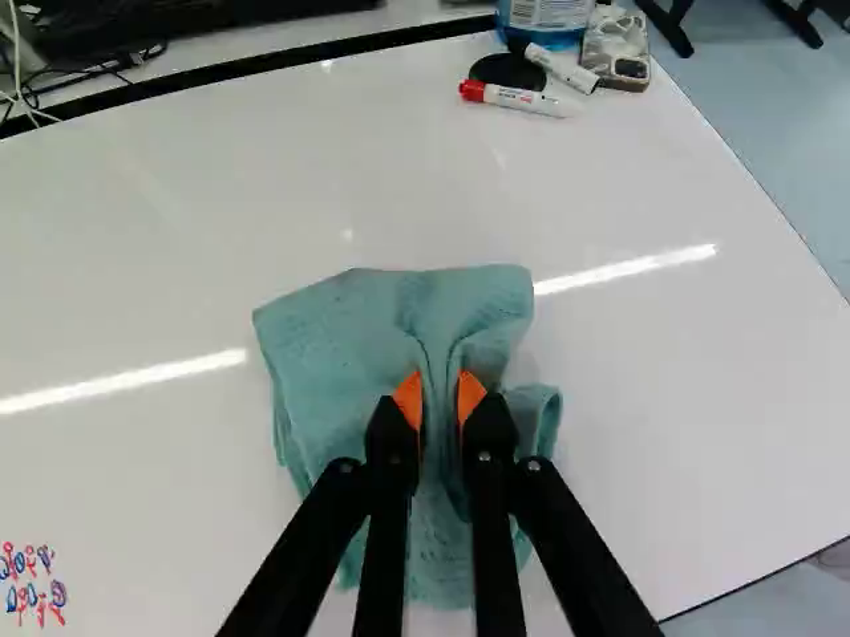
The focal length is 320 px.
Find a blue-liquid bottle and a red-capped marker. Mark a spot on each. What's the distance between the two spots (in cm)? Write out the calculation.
Blue-liquid bottle: at (553, 25), depth ≈ 35.4 cm
Red-capped marker: at (473, 92), depth ≈ 34.2 cm
Offset in the image plane ≈ 12.9 cm
Depth offset = 35.4 − 34.2 = 1.2 cm
Distance = √(offset in the image plane² + depth offset²) = √(12.9² + 1.2²) = 13.0 cm
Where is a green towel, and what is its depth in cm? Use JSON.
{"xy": [347, 337], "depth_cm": 21.3}
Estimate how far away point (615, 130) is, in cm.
33.3
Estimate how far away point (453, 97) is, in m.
0.36
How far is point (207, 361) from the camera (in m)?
0.25
